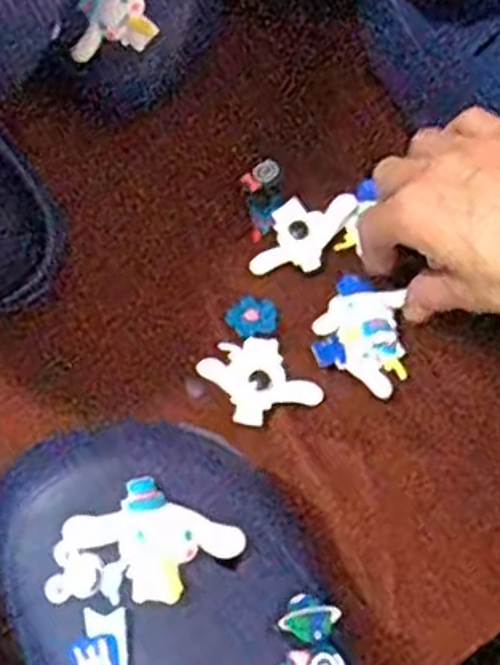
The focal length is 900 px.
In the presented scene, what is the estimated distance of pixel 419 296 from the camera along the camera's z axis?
1.408ft

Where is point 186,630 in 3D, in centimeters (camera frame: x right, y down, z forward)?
(-2.2, 10.0, 31.7)

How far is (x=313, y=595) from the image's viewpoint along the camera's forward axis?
0.346 meters

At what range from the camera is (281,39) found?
1.564 ft

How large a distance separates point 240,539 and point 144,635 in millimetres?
46

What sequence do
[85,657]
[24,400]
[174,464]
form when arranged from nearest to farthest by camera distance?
[85,657] → [174,464] → [24,400]

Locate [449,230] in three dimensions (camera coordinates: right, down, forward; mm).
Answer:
(82, -42, 367)

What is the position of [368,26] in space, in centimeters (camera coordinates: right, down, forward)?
(6.3, -16.3, 46.6)

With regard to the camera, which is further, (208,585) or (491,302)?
(491,302)

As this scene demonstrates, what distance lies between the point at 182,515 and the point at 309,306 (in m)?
0.163

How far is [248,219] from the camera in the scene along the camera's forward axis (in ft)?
1.558

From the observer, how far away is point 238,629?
1.064 ft

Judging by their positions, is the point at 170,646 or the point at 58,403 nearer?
the point at 170,646

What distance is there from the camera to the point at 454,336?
45.1 cm

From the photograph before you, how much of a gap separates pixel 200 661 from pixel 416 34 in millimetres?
319

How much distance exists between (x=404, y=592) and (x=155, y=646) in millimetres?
147

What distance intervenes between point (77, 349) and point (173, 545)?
0.511 feet

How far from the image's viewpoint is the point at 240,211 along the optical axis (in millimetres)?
474

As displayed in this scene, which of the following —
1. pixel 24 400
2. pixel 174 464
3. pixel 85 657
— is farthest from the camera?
pixel 24 400

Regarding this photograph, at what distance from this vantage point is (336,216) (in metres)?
0.471

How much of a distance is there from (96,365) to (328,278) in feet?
0.411

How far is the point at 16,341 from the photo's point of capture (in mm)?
439
